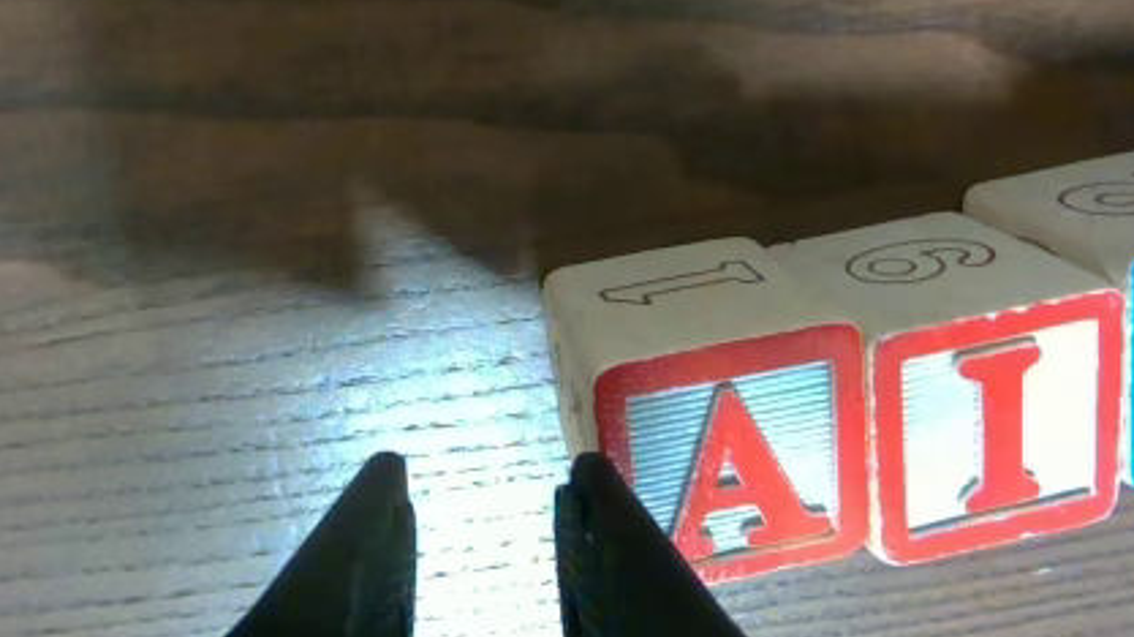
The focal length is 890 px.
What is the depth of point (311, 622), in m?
0.061
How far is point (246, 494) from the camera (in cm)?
12.2
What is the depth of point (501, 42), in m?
0.110
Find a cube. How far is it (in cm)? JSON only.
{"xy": [991, 322], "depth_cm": 9.4}
